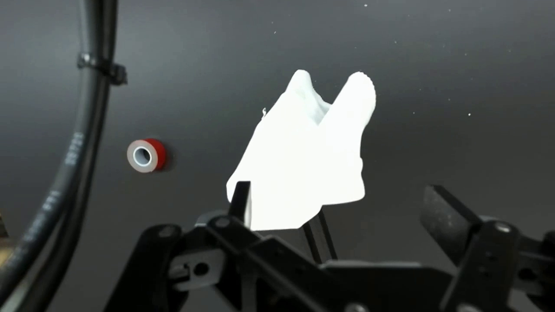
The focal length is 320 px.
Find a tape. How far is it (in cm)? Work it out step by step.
Pixel: (145, 150)
Endpoints: (127, 158), (165, 152)
Size in the image = √((165 - 127)² + (158 - 152)²) = 38 px
True size ≈ 5.9 cm
Depth = focal length × true size / size in the image = 320 × 5.9 / 38 = 49.7 cm
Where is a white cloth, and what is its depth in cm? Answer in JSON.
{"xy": [299, 166], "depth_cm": 21.6}
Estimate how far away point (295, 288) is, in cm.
7.8
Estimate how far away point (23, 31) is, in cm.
50.3
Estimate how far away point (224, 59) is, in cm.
45.6
